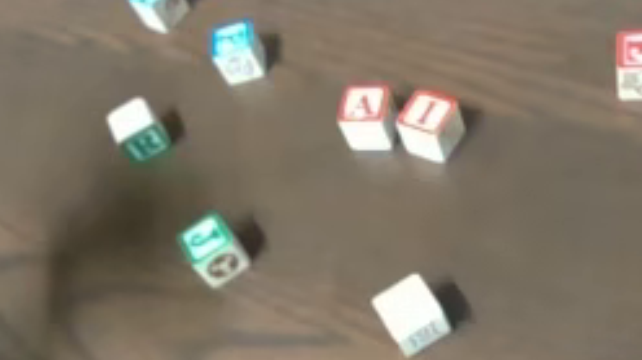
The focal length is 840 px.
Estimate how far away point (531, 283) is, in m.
0.49
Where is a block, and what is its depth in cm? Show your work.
Position in the image: (407, 304)
Endpoints: (394, 287), (430, 344)
Size in the image = sqrt((430 - 394)^2 + (344 - 287)^2) = 67 px
True size: about 3.8 cm
Distance from the camera = focal length * true size / size in the image = 840 * 3.8 / 67 = 47.6 cm
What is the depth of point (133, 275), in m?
0.57
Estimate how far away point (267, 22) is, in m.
0.65
